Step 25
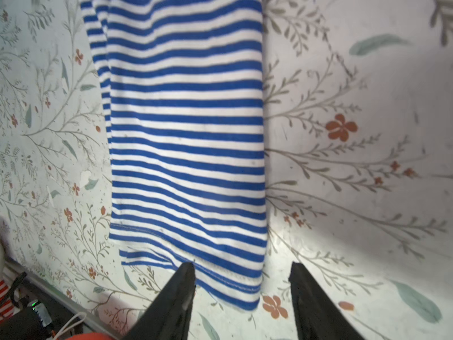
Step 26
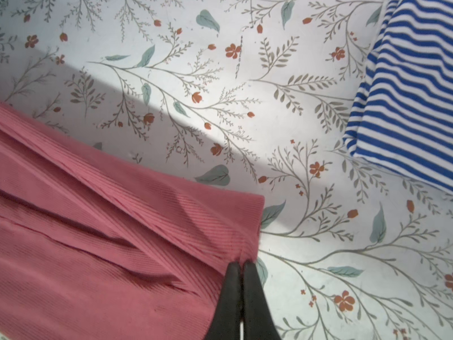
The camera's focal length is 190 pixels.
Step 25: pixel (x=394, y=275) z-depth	9.7cm
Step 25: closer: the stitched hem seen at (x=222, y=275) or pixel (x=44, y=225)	the stitched hem seen at (x=222, y=275)
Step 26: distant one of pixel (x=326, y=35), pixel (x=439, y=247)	pixel (x=326, y=35)
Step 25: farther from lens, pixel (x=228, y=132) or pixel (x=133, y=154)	pixel (x=133, y=154)
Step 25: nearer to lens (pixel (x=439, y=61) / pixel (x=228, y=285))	pixel (x=439, y=61)
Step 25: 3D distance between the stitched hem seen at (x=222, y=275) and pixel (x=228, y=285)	0.9cm
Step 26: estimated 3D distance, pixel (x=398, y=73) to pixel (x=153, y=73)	23.1cm
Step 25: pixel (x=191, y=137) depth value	13.5cm
